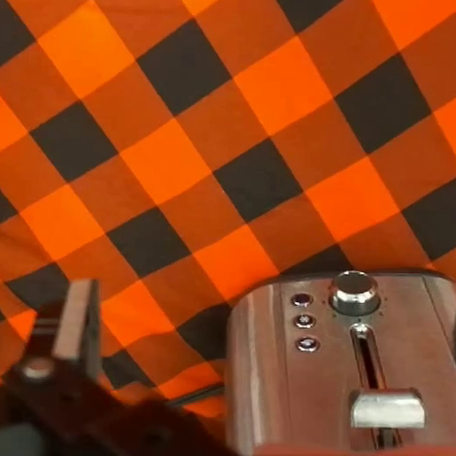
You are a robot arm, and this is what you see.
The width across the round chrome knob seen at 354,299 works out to 2.5cm.
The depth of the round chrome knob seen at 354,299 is 35.7cm.
